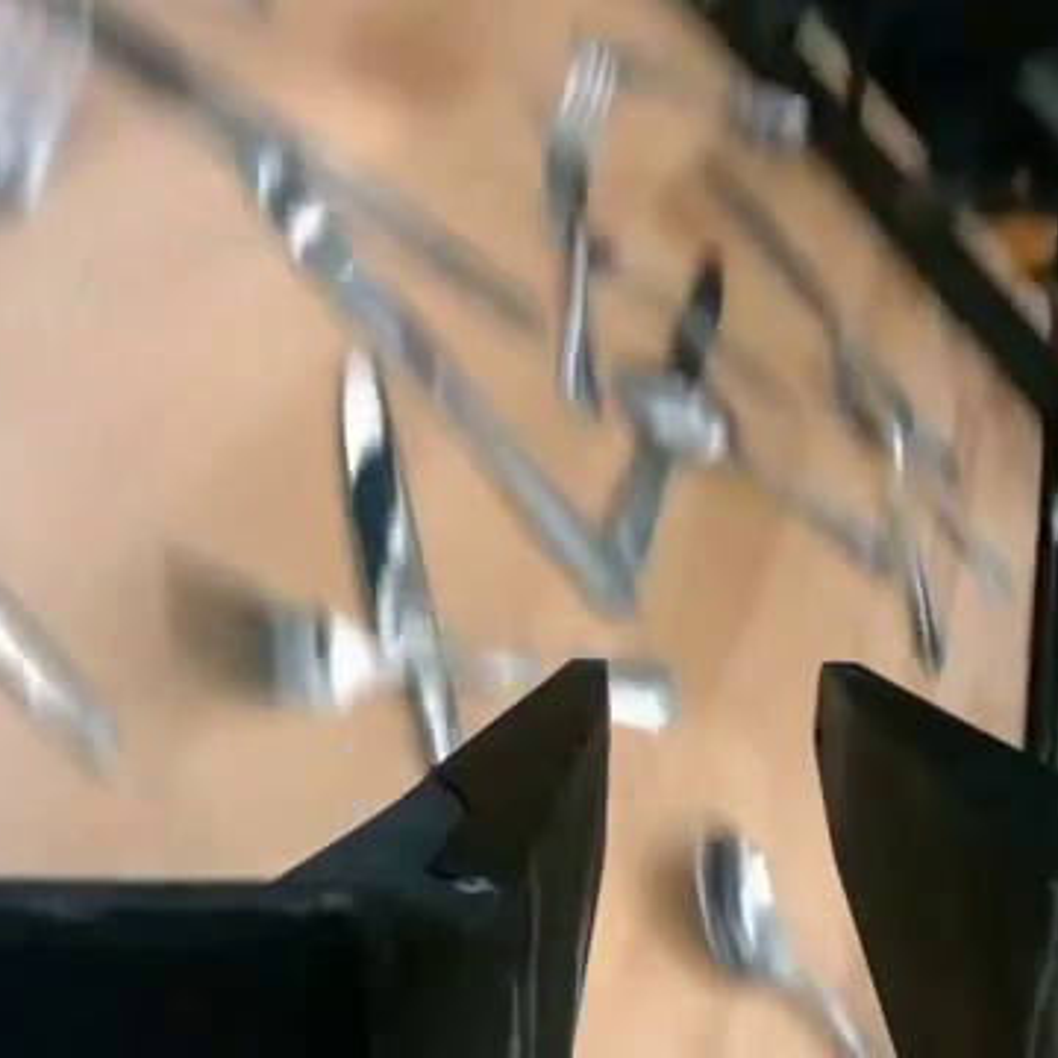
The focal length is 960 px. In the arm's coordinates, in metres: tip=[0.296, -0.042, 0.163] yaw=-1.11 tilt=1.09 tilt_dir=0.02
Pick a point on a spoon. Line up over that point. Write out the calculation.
Spoon: pixel (747, 938)
Where the gripper would land: (183, 934)
Offset right in the picture ≈ 0.171 m
Offset up in the picture ≈ 0.017 m
Picture right, in the arm's axes = (cos(yaw), sin(yaw)) = (cos(-1.11), sin(-1.11)) = (0.445, -0.896)
Picture up, in the arm's axes = (-sin(yaw), cos(yaw)) = (0.896, 0.445)
Move = offset right × picture right + offset up × picture up = 0.171 × (0.445, -0.896) + 0.017 × (0.896, 0.445) = (0.091, -0.146) m
Goal = tip + move = (0.296, -0.042) + (0.091, -0.146) = (0.387, -0.188) m
Distance to move = √(0.091² + (-0.146)²) = 0.172 m
Lined up already (within 0.02 m)? 0.172 ≥ 0.02, so no
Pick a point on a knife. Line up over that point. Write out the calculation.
Knife: pixel (401, 612)
Where the gripper would land: (183, 934)
Offset right in the picture ≈ 0.042 m
Offset up in the picture ≈ 0.098 m
Picture right, in the arm's axes = (cos(yaw), sin(yaw)) = (cos(-1.11), sin(-1.11)) = (0.445, -0.896)
Picture up, in the arm's axes = (-sin(yaw), cos(yaw)) = (0.896, 0.445)
Move = offset right × picture right + offset up × picture up = 0.042 × (0.445, -0.896) + 0.098 × (0.896, 0.445) = (0.106, 0.006) m
Goal = tip + move = (0.296, -0.042) + (0.106, 0.006) = (0.402, -0.036) m
Distance to move = √(0.106² + 0.006²) = 0.106 m
Lined up already (within 0.02 m)? 0.106 ≥ 0.02, so no
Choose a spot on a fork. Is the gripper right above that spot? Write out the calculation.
Fork: pixel (10, 74)
Where the gripper would land: (183, 934)
Offset right in the picture ≈ -0.109 m
Offset up in the picture ≈ 0.227 m
Picture right, in the arm's axes = (cos(yaw), sin(yaw)) = (cos(-1.11), sin(-1.11)) = (0.445, -0.896)
Picture up, in the arm's axes = (-sin(yaw), cos(yaw)) = (0.896, 0.445)
Move = offset right × picture right + offset up × picture up = -0.109 × (0.445, -0.896) + 0.227 × (0.896, 0.445) = (0.155, 0.199) m
Goal = tip + move = (0.296, -0.042) + (0.155, 0.199) = (0.451, 0.157) m
Distance to move = √(0.155² + 0.199²) = 0.252 m
Lined up (within 0.02 m)? 0.252 ≥ 0.02, so no
